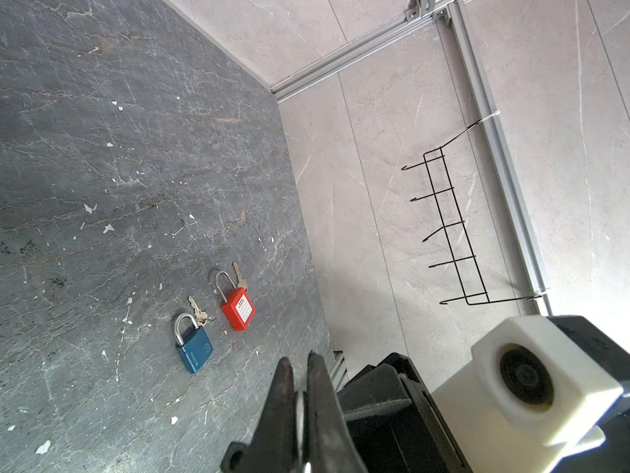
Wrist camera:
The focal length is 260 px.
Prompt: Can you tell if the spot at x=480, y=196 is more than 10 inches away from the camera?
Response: yes

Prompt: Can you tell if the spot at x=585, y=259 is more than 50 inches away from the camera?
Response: no

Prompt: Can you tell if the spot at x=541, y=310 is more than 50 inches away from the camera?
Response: no

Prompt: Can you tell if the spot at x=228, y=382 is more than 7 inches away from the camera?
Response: yes

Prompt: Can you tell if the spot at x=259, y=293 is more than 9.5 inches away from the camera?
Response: yes

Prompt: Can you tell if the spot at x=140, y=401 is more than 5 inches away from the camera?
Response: yes

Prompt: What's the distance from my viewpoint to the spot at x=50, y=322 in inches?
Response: About 8.2 inches from the camera.

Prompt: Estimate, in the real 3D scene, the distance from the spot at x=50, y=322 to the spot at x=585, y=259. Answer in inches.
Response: Just about 32.9 inches.

